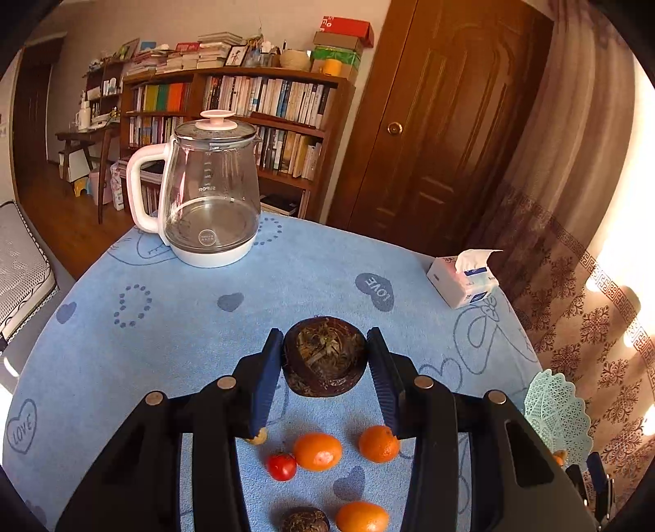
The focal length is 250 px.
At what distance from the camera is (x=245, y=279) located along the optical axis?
1.084 ft

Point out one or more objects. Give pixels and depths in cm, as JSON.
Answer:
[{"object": "held mangosteen", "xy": [324, 357], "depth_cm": 10.5}]

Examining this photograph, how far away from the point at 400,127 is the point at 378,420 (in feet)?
4.10

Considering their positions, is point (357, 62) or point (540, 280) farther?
point (357, 62)

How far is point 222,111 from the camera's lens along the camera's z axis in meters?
0.26

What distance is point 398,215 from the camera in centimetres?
132.2

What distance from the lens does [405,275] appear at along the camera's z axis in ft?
1.42

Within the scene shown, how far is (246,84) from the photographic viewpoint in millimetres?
963

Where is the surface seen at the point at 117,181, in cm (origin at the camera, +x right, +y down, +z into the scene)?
(-165.3, -69.9, 140.2)

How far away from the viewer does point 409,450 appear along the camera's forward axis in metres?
0.20

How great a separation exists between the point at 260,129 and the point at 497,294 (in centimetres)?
120.4

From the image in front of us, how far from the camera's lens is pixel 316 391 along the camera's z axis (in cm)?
10.5

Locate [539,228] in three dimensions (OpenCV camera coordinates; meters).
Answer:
(0.818, -0.156, 0.694)

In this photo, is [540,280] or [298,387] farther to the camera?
[540,280]

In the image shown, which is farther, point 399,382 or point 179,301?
point 179,301

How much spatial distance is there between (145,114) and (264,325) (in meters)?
1.78

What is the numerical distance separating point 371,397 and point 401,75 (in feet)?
4.30

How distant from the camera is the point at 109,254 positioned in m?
0.28
